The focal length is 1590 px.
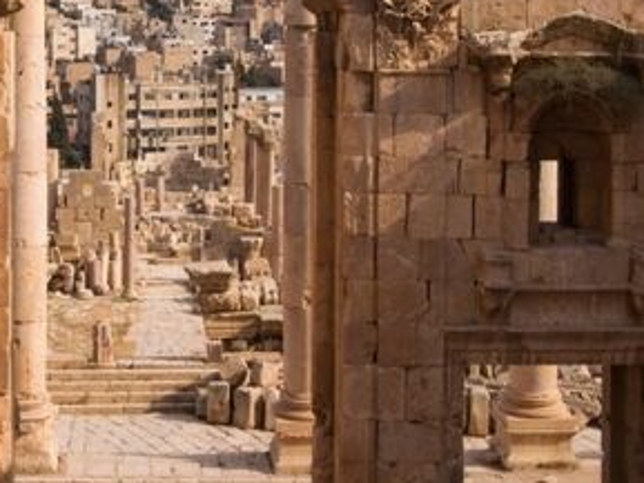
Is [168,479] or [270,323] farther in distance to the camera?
[270,323]

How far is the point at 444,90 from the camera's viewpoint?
13.6 meters

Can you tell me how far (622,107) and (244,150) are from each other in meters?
49.6

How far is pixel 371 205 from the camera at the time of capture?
1363 cm

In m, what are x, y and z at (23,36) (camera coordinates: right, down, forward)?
(-3.86, -2.66, 20.30)

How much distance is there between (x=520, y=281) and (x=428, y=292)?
2.55 ft

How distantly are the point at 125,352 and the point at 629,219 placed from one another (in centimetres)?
1917

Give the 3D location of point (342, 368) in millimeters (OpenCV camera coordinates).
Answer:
(170, 1101, 13831)

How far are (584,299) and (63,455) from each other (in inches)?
379

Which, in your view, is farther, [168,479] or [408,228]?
[168,479]

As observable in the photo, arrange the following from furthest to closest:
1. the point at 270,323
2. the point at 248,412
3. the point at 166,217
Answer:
1. the point at 166,217
2. the point at 270,323
3. the point at 248,412

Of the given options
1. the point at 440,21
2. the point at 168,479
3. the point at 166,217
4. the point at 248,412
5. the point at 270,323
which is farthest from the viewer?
the point at 166,217

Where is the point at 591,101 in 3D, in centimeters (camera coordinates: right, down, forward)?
(228, -119, 1381)

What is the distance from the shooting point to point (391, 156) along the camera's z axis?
1361cm

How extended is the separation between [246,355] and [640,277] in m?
15.2

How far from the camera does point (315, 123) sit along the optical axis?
49.7ft

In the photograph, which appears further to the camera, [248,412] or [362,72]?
[248,412]

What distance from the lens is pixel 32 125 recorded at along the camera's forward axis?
2060cm

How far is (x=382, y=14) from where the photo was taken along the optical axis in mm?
13509

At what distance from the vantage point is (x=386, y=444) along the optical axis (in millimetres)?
13790

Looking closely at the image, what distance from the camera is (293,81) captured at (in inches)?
850

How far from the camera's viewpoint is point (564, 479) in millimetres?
20943

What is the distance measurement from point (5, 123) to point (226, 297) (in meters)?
21.5
